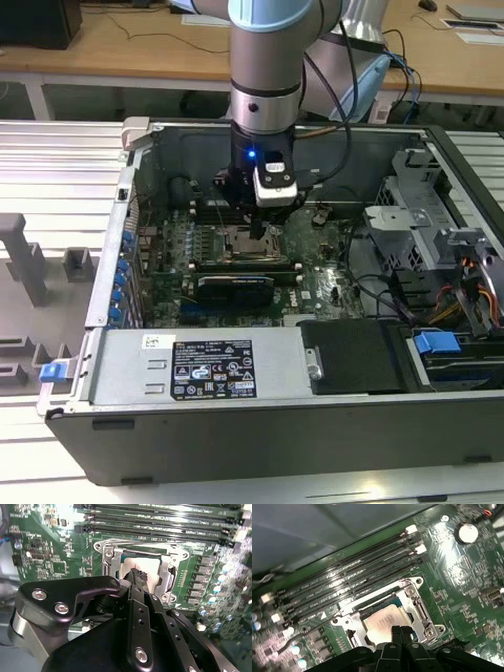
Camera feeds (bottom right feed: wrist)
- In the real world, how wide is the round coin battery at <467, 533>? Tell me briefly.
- Close to 2.4 centimetres.
